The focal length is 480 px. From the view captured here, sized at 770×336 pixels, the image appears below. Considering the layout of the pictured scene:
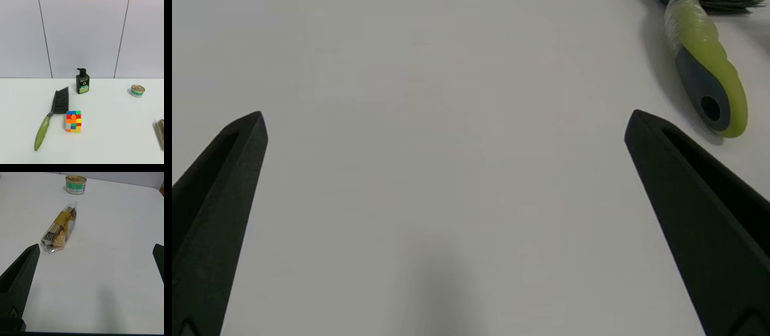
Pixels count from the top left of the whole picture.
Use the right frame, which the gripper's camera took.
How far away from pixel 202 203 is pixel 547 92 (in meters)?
0.247

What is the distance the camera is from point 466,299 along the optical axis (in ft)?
0.651

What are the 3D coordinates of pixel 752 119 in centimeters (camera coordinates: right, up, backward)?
(16.7, 3.0, -30.3)

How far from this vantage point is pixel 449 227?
0.731 ft

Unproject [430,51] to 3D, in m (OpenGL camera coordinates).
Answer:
(-0.028, 0.081, -0.327)

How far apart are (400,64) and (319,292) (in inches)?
6.77

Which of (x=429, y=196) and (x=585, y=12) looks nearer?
(x=429, y=196)

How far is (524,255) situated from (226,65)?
0.744 ft

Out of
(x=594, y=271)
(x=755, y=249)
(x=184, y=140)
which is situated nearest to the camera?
(x=755, y=249)

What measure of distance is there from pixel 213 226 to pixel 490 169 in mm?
181

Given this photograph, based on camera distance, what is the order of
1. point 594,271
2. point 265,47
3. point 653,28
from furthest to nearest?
point 653,28, point 265,47, point 594,271

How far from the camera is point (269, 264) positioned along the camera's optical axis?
0.199 meters

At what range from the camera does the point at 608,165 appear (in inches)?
10.34

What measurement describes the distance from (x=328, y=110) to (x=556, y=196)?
13.8 centimetres

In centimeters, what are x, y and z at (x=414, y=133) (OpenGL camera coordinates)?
(-3.2, 2.0, -26.7)

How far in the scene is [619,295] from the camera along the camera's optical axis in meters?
0.208

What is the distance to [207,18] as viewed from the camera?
0.337 metres

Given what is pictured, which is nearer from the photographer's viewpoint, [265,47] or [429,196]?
[429,196]

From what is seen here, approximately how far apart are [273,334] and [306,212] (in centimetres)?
6.0

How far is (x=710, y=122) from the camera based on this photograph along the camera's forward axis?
0.285 m

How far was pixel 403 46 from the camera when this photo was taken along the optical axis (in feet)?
1.081

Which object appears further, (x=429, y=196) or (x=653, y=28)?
(x=653, y=28)

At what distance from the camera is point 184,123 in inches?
10.03
